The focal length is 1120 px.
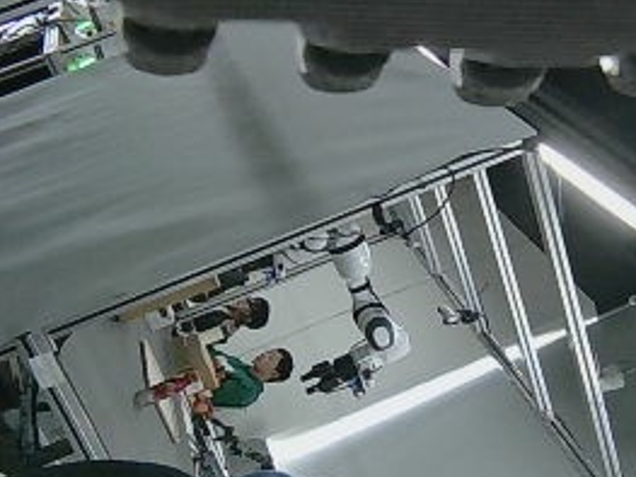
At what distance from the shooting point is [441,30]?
0.101 metres

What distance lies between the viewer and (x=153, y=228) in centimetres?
278.1

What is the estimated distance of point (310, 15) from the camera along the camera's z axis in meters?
0.100

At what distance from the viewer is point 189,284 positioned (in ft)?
8.154

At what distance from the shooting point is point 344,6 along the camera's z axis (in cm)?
9.8

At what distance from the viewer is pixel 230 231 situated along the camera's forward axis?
261.5cm

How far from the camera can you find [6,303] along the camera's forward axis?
103.80 inches
